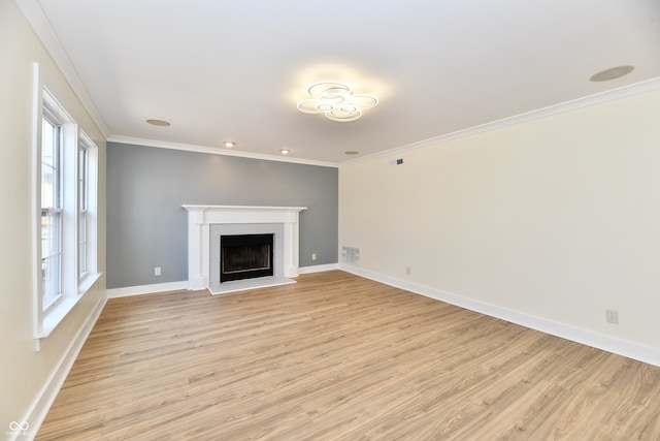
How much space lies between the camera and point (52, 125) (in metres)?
2.32

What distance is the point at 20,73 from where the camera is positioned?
150 cm

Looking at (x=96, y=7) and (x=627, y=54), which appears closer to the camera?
(x=96, y=7)

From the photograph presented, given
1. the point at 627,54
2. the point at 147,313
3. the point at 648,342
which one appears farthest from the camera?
the point at 147,313

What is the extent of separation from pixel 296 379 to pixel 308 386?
13 centimetres

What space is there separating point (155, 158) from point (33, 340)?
339 cm

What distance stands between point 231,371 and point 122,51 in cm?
252

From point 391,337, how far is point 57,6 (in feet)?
11.5

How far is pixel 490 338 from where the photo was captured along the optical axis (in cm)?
292

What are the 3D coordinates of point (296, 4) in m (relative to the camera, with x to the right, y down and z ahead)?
(-0.18, -1.18, 1.55)

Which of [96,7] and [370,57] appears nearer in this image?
[96,7]

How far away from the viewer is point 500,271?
11.5 ft

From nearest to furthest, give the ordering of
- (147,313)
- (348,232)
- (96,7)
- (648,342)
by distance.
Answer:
(96,7) → (648,342) → (147,313) → (348,232)

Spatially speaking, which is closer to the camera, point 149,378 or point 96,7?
point 96,7

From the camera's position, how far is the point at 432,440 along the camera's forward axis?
1.62m

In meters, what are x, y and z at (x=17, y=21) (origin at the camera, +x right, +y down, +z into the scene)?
(-1.62, -1.03, 1.47)

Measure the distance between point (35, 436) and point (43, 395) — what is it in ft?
0.84

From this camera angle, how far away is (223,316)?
3.47m

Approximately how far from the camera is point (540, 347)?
8.94ft

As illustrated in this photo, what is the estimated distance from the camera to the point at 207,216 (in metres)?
4.72

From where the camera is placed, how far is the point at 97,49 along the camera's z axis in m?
1.98

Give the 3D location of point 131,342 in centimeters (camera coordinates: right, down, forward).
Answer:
(-194, 119, 278)

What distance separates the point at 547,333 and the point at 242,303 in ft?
12.1
